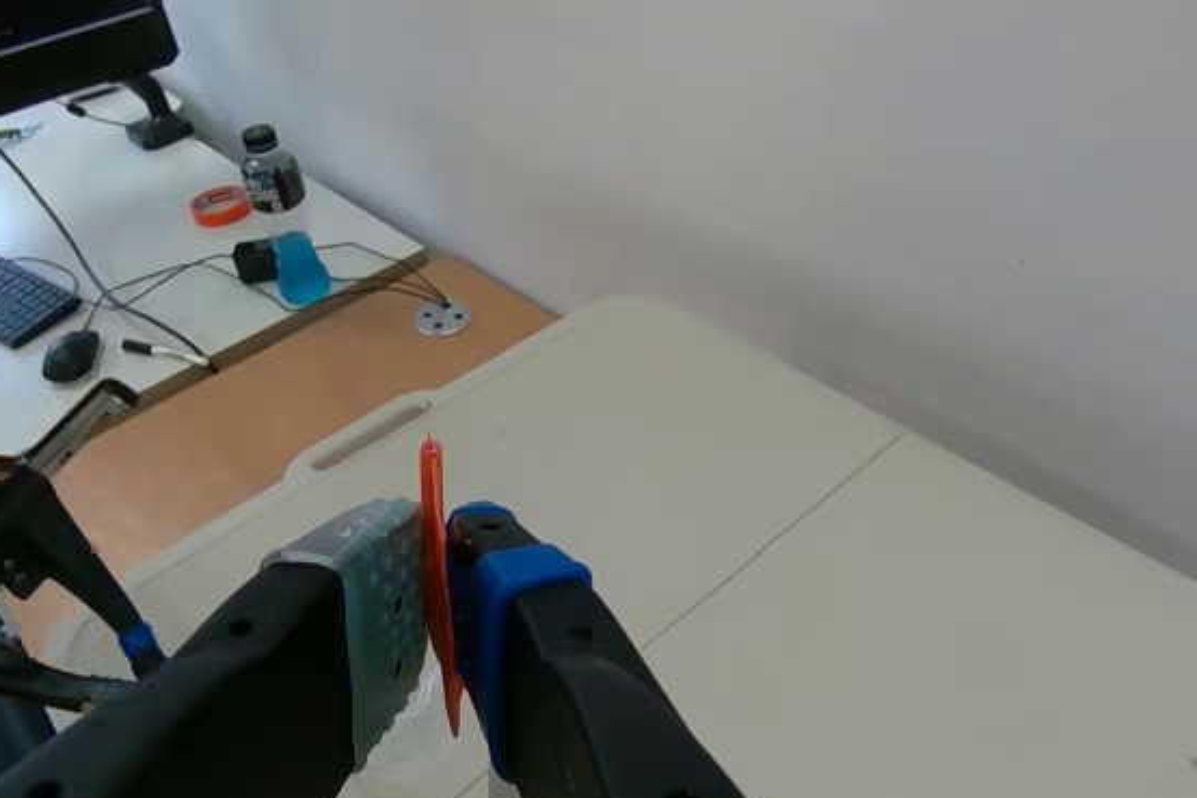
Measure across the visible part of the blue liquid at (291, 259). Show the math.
Actual size ≈ 9.3 cm
Opposite edges: (280, 236), (313, 302)
Size in the image = √((313 - 280)² + (302 - 236)²) = 74 px
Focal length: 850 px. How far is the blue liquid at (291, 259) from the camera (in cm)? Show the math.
Distance from the camera = focal length · actual size / size in the image = 850 · 9.3 / 74 = 106.8 cm
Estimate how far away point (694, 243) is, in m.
0.831
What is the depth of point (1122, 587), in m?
0.485
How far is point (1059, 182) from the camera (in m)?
0.545
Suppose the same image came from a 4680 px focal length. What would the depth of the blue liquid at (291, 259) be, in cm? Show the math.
Distance from the camera = focal length · actual size / size in the image = 4680 · 9.3 / 74 = 588.2 cm
